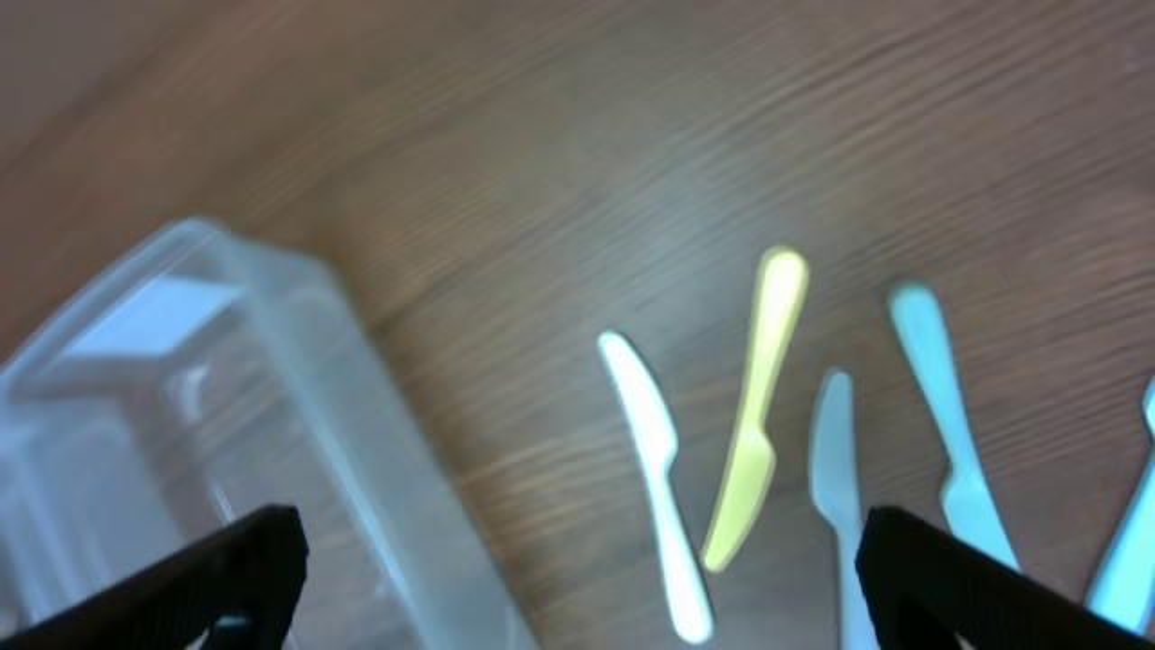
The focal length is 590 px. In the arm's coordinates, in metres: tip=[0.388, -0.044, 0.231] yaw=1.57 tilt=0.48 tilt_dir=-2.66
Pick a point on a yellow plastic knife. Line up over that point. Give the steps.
Yellow plastic knife: at (784, 273)
Spot straight below the gripper: (675, 383)
Error right in the image ≈ 0.058 m
Error up in the image ≈ 0.060 m
Image right, in the arm's axes = (cos(yaw), sin(yaw)) = (cos(1.57), sin(1.57)) = (0.001, 1.000)
Image up, in the arm's axes = (-sin(yaw), cos(yaw)) = (-1.000, 0.001)
Move = error right * image right + error up * image up = 0.058 * (0.001, 1.000) + 0.060 * (-1.000, 0.001) = (-0.060, 0.058) m
New position = tip + move = (0.388, -0.044) + (-0.060, 0.058) = (0.328, 0.014) m
Length of the move = sqrt((-0.060)^2 + 0.058^2) = 0.083 m
Already lined up (within 0.02 m)? 0.083 >= 0.02, so no
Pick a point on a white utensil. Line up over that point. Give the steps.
White utensil: at (832, 427)
Spot straight below the gripper: (675, 383)
Error right in the image ≈ 0.082 m
Error up in the image ≈ -0.021 m
Image right, in the arm's axes = (cos(yaw), sin(yaw)) = (cos(1.57), sin(1.57)) = (0.001, 1.000)
Image up, in the arm's axes = (-sin(yaw), cos(yaw)) = (-1.000, 0.001)
Move = error right * image right + error up * image up = 0.082 * (0.001, 1.000) + (-0.021) * (-1.000, 0.001) = (0.021, 0.082) m
New position = tip + move = (0.388, -0.044) + (0.021, 0.082) = (0.409, 0.038) m
Length of the move = sqrt(0.021^2 + 0.082^2) = 0.085 m
Already lined up (within 0.02 m)? 0.085 >= 0.02, so no
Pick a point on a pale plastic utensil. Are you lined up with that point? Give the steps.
Pale plastic utensil: at (921, 324)
Spot straight below the gripper: (675, 383)
Error right in the image ≈ 0.124 m
Error up in the image ≈ 0.033 m
Image right, in the arm's axes = (cos(yaw), sin(yaw)) = (cos(1.57), sin(1.57)) = (0.001, 1.000)
Image up, in the arm's axes = (-sin(yaw), cos(yaw)) = (-1.000, 0.001)
Move = error right * image right + error up * image up = 0.124 * (0.001, 1.000) + 0.033 * (-1.000, 0.001) = (-0.033, 0.124) m
New position = tip + move = (0.388, -0.044) + (-0.033, 0.124) = (0.355, 0.080) m
Length of the move = sqrt((-0.033)^2 + 0.124^2) = 0.128 m
Lined up (within 0.02 m)? 0.128 >= 0.02, so no
